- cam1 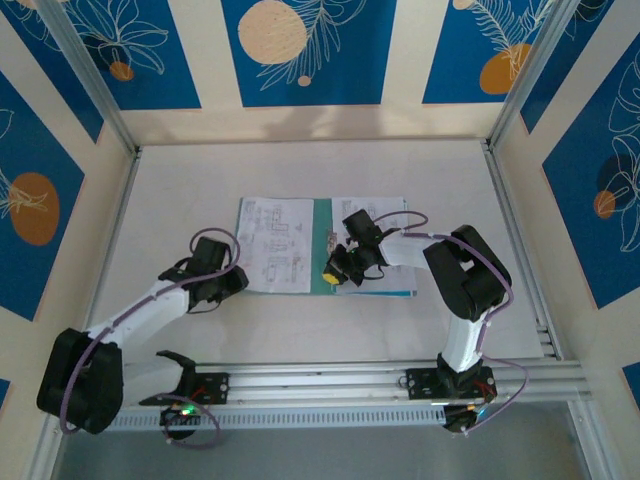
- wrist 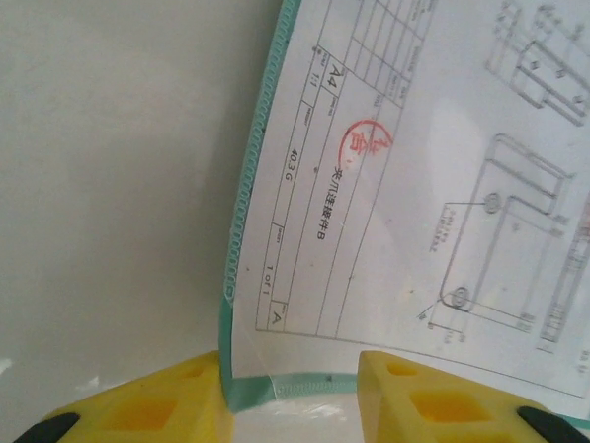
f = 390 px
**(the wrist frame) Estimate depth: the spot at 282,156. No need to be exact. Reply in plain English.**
The spot at 282,156 sits about 0.12 m away.

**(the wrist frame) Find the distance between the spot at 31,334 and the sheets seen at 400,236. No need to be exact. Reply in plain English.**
It comes to 0.12 m.

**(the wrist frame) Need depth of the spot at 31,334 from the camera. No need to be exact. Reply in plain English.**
I'd say 0.10 m.

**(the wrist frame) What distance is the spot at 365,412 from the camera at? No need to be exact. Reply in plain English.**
About 0.09 m.

